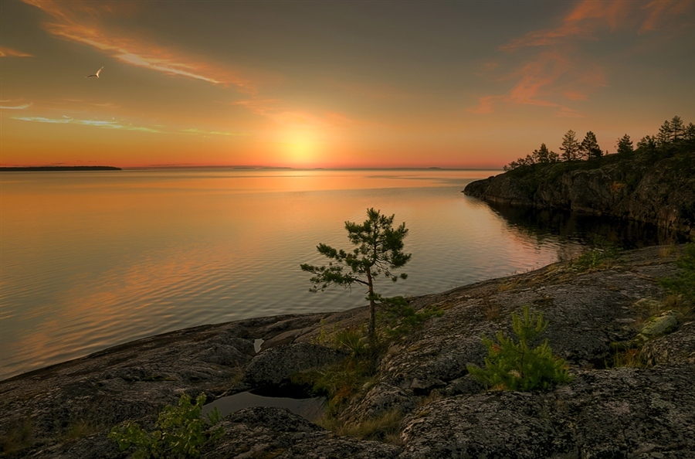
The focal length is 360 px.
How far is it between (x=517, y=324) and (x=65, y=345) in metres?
29.6

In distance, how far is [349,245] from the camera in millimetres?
53438

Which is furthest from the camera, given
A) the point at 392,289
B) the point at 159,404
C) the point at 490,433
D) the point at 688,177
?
the point at 688,177

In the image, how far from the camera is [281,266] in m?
43.2

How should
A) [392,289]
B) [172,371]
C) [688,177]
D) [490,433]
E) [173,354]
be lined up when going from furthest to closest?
[688,177] → [392,289] → [173,354] → [172,371] → [490,433]

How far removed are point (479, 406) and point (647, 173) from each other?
3720 inches

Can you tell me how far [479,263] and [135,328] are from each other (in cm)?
3719

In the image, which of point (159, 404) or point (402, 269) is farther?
point (402, 269)

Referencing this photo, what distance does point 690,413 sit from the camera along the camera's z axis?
246 inches

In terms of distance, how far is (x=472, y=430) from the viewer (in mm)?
6695

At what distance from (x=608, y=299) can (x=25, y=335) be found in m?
36.3

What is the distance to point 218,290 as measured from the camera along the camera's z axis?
35594 mm

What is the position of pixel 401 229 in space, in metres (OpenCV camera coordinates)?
(2.83, 0.02, 18.62)

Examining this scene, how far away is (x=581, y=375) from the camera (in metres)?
7.96

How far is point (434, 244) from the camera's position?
54906mm

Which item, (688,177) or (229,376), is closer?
(229,376)

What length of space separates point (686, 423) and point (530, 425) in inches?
95.8

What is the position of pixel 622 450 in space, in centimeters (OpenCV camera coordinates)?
(452, 362, 587)

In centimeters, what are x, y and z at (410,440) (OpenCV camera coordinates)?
(122, 408, 694)

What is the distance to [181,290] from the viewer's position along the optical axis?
35.1 meters

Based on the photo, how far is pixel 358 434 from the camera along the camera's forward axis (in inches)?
330

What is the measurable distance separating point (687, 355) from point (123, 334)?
102 feet

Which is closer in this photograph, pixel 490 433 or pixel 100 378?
pixel 490 433
